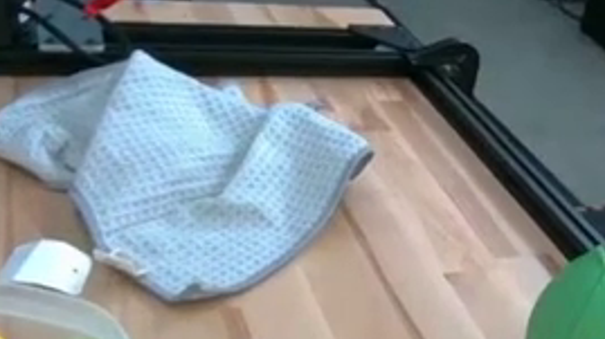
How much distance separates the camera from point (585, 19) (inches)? 146.0 inches
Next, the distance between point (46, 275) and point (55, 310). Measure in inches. 2.9 inches
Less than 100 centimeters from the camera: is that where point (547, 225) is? yep
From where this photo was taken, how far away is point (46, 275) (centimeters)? 41.0 centimeters
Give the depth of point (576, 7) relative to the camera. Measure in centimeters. 413.2 centimeters
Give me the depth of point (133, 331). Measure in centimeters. 39.3 centimeters
